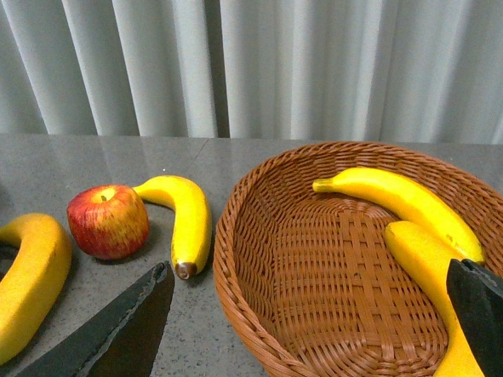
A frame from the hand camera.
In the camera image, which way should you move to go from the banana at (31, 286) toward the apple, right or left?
right
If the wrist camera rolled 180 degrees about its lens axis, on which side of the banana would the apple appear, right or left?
left
